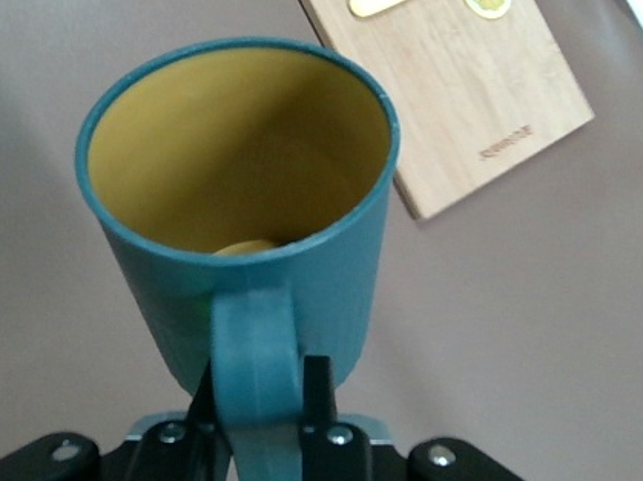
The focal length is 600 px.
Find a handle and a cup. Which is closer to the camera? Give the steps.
Handle: pixel (369, 2), depth ≈ 54.1 cm
Cup: pixel (235, 160), depth ≈ 20.6 cm
Compare the depths: 20.6 < 54.1
Closer to the camera: cup
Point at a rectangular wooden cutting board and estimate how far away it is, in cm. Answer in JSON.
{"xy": [484, 91], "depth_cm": 57.6}
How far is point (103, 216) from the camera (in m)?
0.14
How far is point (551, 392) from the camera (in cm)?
56.5
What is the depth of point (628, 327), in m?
0.61
